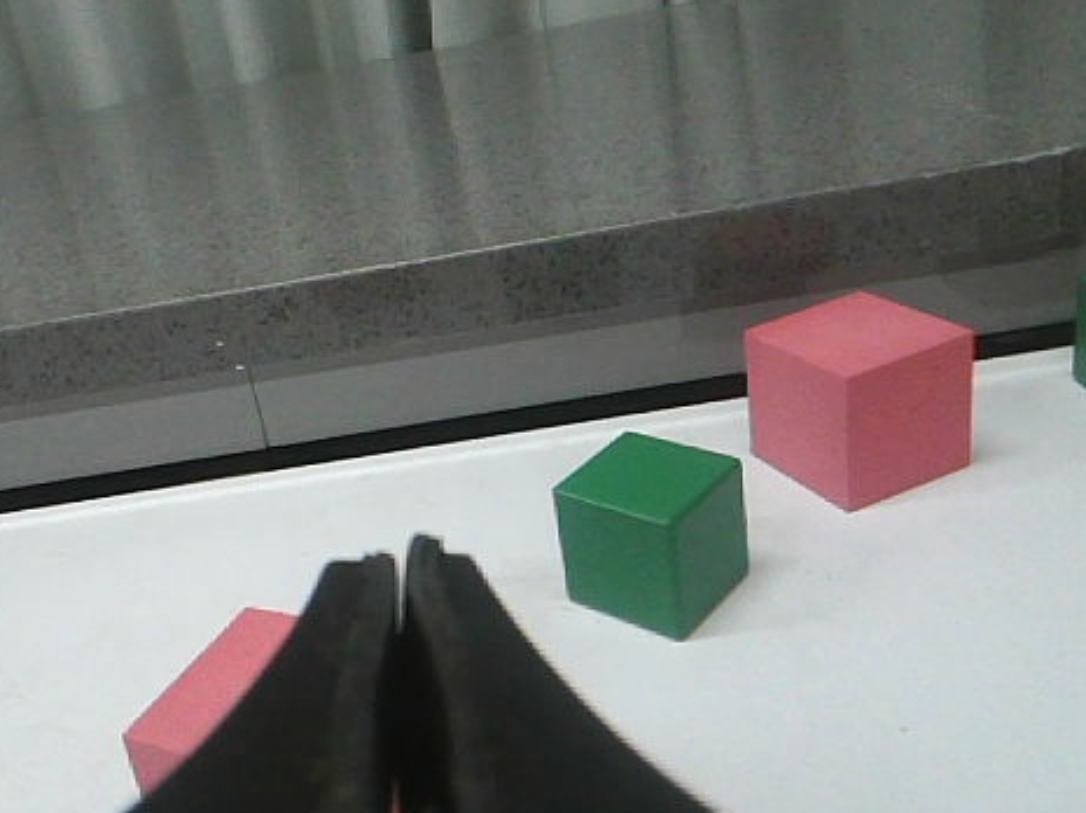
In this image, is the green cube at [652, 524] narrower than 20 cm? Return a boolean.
True
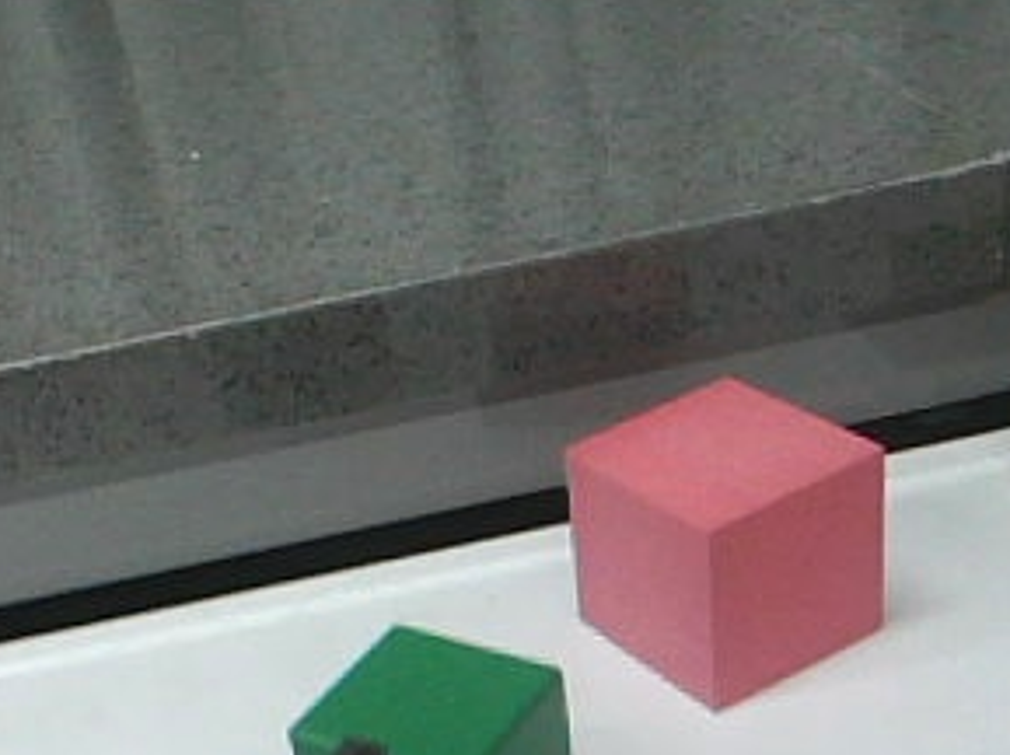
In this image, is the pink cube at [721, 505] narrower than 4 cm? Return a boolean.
False
